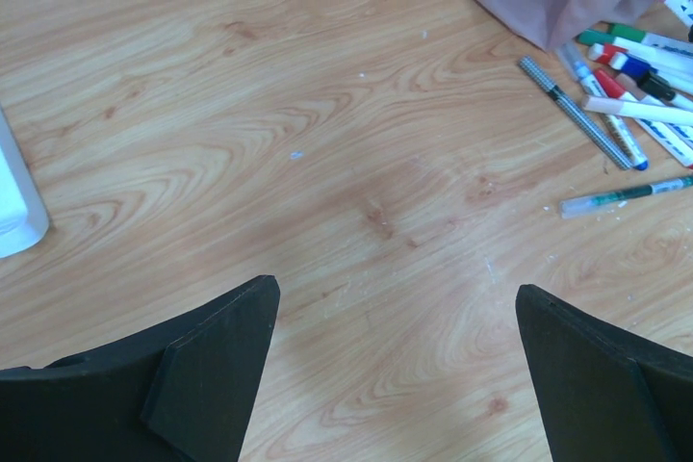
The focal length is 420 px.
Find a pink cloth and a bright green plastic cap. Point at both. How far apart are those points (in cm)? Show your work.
Pink cloth: pixel (549, 21), depth ~ 33.7 cm
Bright green plastic cap: pixel (622, 31), depth ~ 35.7 cm
Gap across the image ~ 7.1 cm
Depth gap = 35.7 - 33.7 = 2.0 cm
Total distance = sqrt(gap across the image**2 + depth gap**2) = sqrt(7.1**2 + 2.0**2) = 7.4 cm
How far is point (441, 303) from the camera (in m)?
0.32
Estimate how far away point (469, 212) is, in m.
0.33
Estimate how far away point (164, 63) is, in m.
0.31
